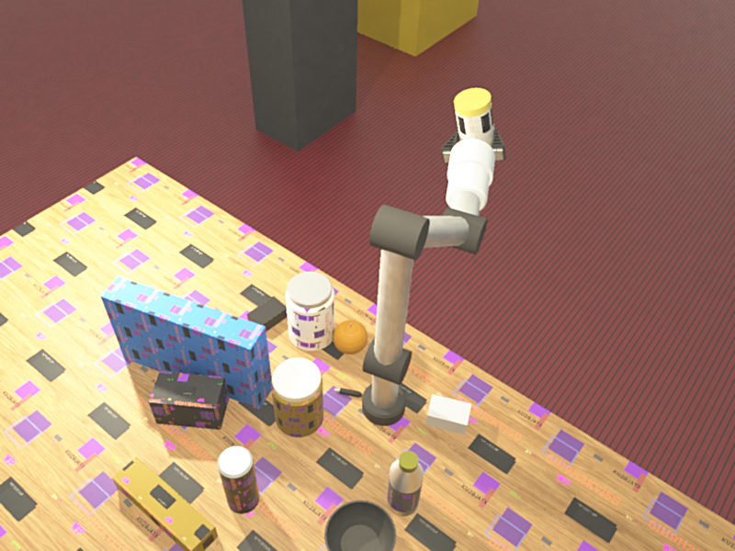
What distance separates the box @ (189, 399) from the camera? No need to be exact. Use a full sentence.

The distance between the lens and the box @ (189, 399) is 1192 mm.

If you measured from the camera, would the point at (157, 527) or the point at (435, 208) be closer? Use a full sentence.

Weighing the point at (157, 527) against the point at (435, 208) for camera distance, the nearer is the point at (157, 527).

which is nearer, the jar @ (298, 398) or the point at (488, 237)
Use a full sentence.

Comparing the jar @ (298, 398) with the point at (488, 237), the nearer to the camera is the jar @ (298, 398).

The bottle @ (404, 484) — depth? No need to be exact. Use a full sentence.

Looking through the camera, the bottle @ (404, 484) is about 1062 mm away.

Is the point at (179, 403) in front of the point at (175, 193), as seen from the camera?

Yes.

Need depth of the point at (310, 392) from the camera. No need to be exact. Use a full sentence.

The camera's distance to the point at (310, 392) comes out to 1143 mm.

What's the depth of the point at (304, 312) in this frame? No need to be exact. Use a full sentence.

Relative to the camera, the point at (304, 312) sits at a depth of 1268 mm.

